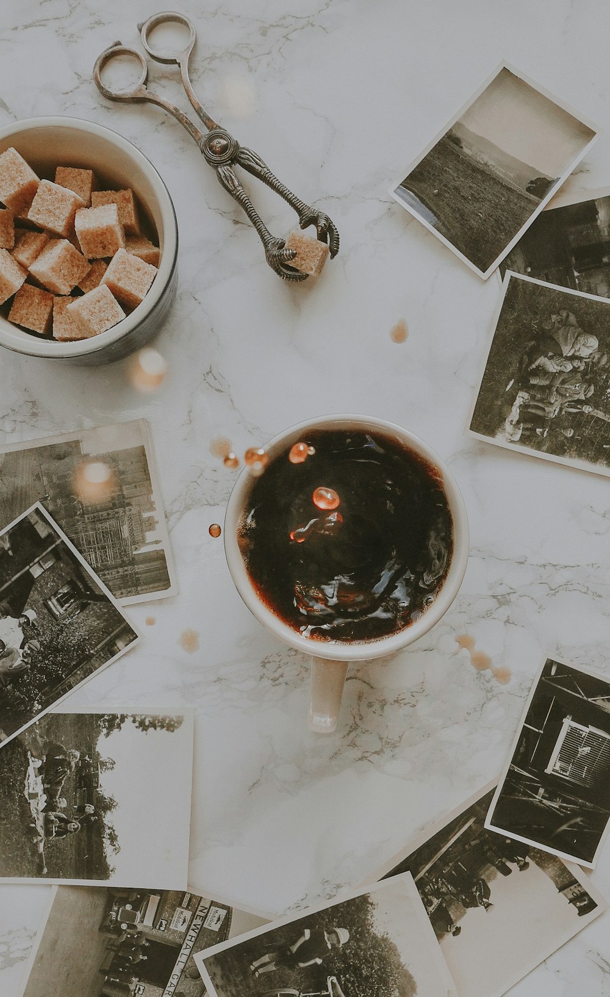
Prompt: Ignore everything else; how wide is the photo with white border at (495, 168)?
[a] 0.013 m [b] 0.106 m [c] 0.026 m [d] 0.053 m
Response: [d] 0.053 m

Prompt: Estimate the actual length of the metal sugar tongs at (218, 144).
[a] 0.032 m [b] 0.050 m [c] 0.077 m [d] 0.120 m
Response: [d] 0.120 m

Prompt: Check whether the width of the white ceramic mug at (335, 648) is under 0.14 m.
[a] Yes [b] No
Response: [a] Yes

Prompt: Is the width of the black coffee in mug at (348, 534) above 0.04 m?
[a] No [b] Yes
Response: [b] Yes

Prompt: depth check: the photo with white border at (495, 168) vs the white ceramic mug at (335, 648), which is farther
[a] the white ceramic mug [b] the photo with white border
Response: [b] the photo with white border

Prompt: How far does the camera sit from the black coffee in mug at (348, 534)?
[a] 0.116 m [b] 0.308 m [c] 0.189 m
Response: [b] 0.308 m

